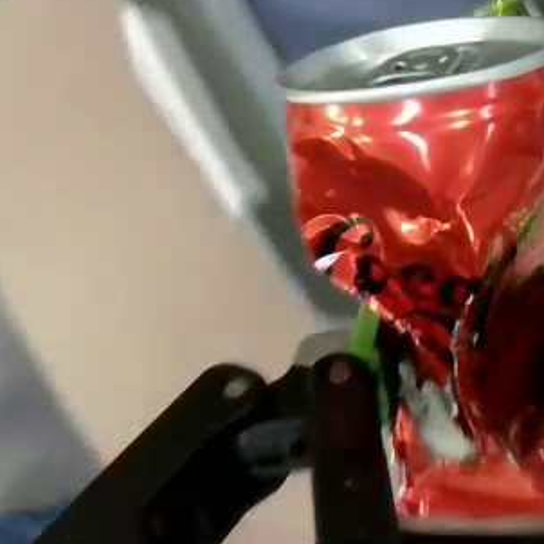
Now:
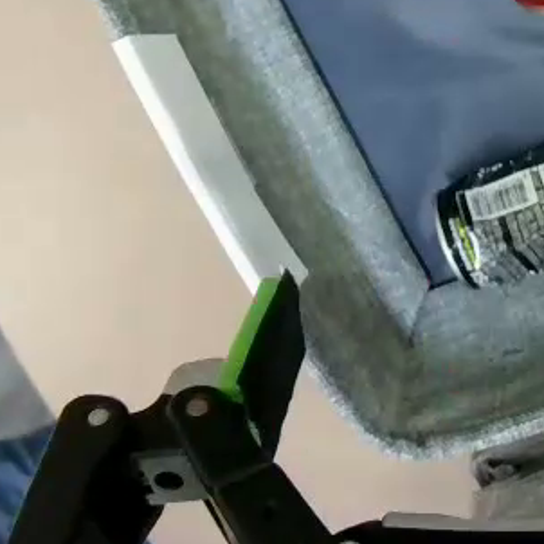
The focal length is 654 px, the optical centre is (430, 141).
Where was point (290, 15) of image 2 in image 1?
[254, 7]
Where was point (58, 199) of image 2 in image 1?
[74, 184]
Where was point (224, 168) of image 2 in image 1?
[204, 104]
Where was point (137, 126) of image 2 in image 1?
[140, 112]
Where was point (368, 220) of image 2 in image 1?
hidden
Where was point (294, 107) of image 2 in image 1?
[259, 74]
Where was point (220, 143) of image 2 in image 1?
[201, 89]
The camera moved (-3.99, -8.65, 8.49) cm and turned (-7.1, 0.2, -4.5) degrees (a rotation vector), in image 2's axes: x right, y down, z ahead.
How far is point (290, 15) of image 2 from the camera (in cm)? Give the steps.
Match in image 1: (254, 7)
Lens distortion: too large to triangulate
Estimated depth ≈ 32.7 cm
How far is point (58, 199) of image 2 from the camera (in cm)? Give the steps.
Match in image 1: (74, 184)
Lens distortion: too large to triangulate
Estimated depth ≈ 39.5 cm
